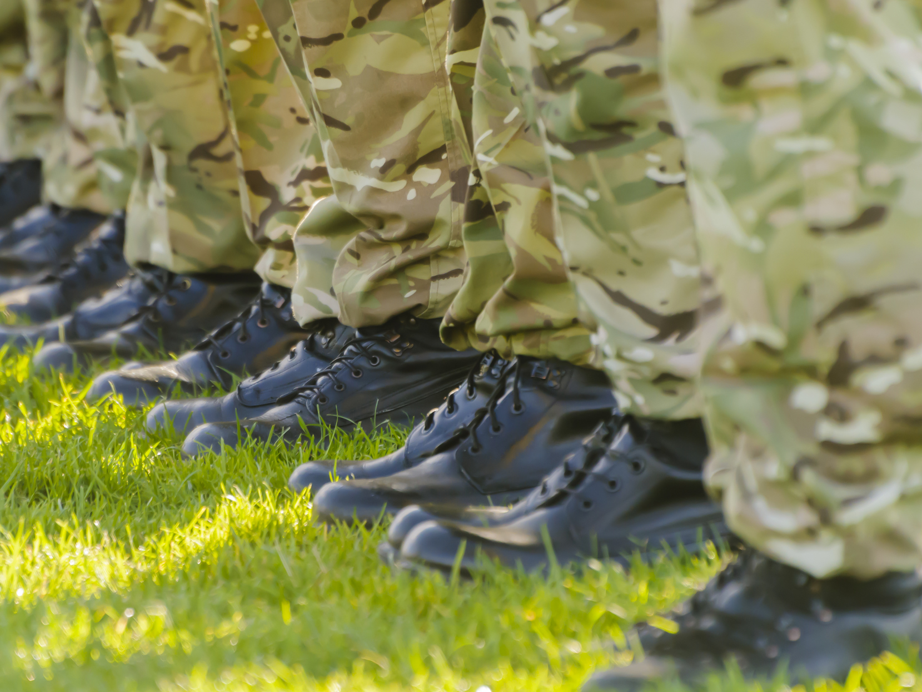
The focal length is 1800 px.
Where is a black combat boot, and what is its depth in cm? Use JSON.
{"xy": [594, 507], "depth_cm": 144.1}
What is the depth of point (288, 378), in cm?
189.7
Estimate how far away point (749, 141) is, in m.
1.21
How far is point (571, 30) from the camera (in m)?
1.38
